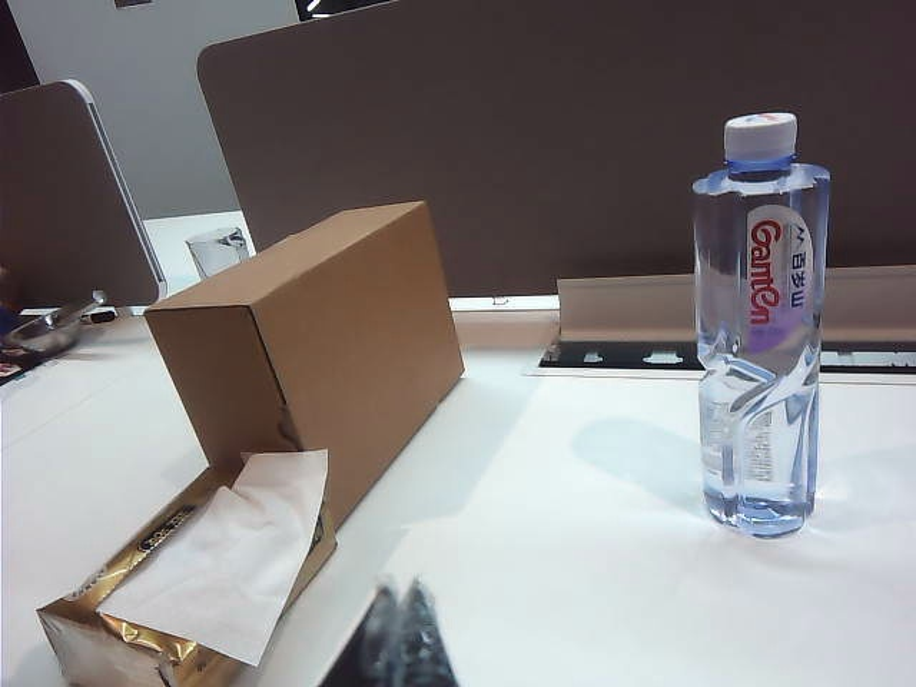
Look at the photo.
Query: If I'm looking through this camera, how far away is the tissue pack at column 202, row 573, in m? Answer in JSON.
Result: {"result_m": 0.354}
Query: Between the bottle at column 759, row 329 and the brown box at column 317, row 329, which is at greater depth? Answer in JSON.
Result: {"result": "brown box"}
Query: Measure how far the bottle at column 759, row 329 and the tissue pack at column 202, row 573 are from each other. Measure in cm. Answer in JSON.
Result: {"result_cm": 31.9}
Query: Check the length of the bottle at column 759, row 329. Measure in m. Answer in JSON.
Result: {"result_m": 0.235}
